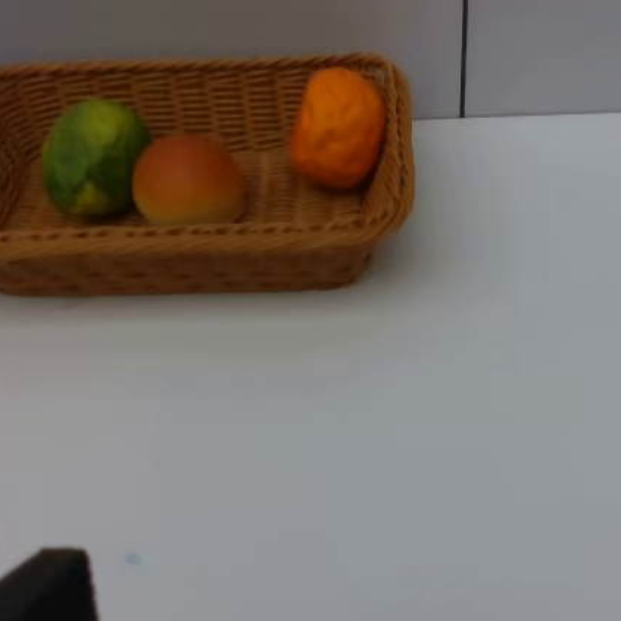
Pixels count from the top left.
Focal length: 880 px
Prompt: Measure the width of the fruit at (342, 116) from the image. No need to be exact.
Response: 5 centimeters

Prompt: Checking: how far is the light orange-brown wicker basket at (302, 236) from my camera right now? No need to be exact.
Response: 48 centimeters

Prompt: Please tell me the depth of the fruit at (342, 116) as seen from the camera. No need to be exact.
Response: 55 centimeters

